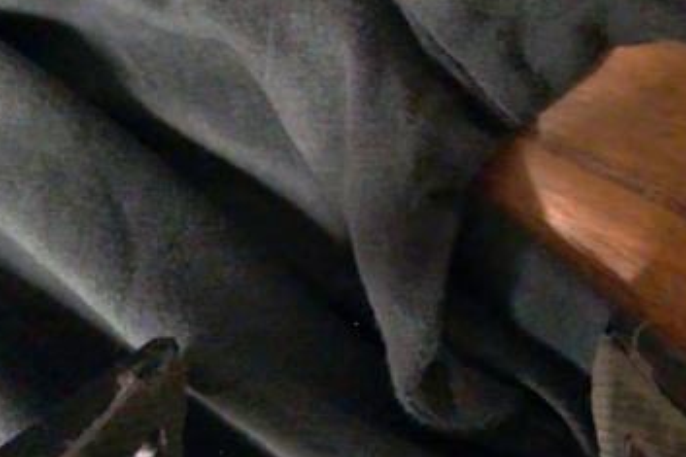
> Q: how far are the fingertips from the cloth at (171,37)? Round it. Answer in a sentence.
The distance from the fingertips to the cloth at (171,37) is 8 cm.
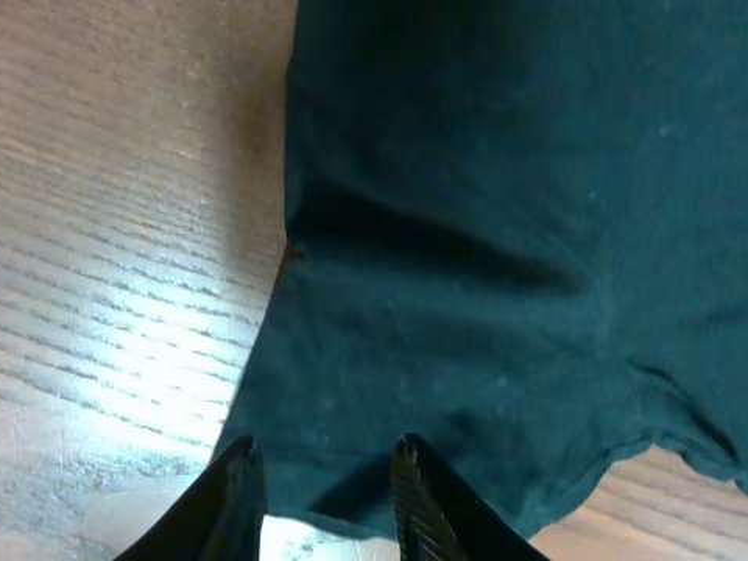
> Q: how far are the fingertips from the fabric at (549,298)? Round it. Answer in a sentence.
The distance from the fingertips to the fabric at (549,298) is 12 cm.
